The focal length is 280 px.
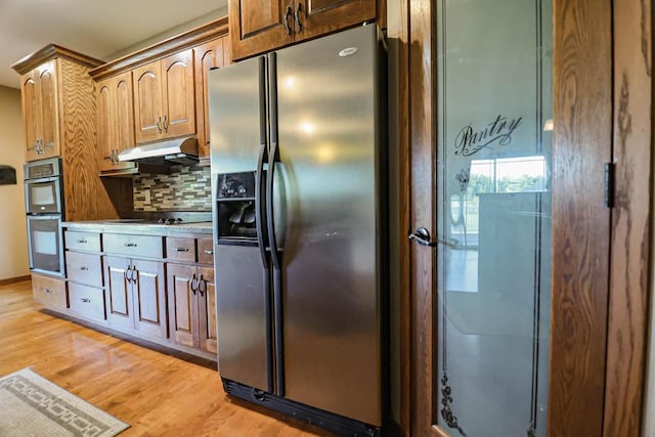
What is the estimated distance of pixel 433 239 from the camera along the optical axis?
107 cm

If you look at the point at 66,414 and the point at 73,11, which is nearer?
the point at 66,414

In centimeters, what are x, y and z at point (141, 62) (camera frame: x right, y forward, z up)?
(-163, 248, 136)

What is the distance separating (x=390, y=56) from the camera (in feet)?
4.17

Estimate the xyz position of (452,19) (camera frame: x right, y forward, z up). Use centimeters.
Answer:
(45, 101, 71)

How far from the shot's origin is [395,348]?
1325mm

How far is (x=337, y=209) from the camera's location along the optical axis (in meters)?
1.25

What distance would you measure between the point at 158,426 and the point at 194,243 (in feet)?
3.28

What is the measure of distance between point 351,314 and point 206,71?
207cm

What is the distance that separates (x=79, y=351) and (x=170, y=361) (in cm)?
80

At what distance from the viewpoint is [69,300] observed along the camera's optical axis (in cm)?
271

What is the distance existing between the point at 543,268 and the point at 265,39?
1.58m

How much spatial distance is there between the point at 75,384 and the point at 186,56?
94.1 inches

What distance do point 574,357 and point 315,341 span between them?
95cm

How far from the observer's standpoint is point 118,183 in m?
3.09

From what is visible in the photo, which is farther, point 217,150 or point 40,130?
point 40,130

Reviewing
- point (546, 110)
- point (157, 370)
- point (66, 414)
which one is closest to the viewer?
point (546, 110)

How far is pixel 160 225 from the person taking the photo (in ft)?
6.73

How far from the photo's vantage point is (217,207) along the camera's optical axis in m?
1.56

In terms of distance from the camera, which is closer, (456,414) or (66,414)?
(456,414)

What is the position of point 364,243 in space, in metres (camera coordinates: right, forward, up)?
(0.16, 1.20, -0.10)

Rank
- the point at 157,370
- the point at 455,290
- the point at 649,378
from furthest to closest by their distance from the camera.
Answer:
1. the point at 157,370
2. the point at 455,290
3. the point at 649,378

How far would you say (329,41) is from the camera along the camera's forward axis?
124cm
